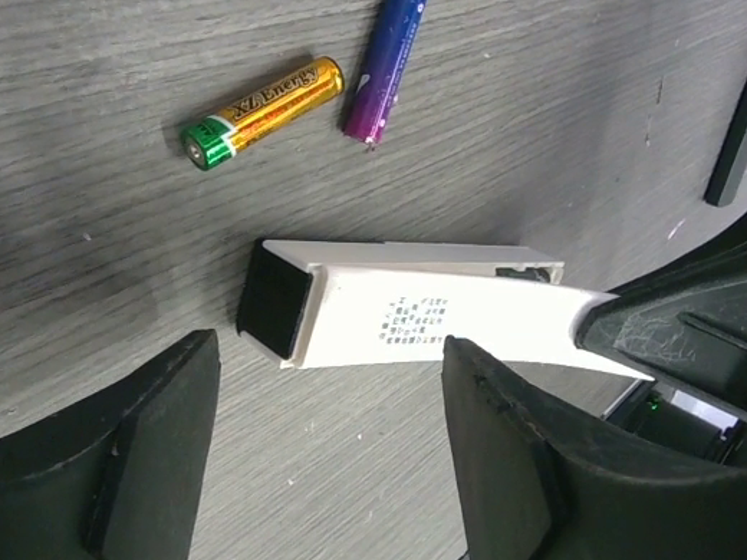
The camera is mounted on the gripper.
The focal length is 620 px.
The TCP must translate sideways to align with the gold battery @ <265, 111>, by 1.4 cm to the left.
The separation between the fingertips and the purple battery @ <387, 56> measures 7.6 cm.
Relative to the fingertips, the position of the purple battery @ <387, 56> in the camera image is higher.
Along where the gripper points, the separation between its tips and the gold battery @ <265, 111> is 3.6 cm.
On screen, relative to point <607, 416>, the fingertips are higher.
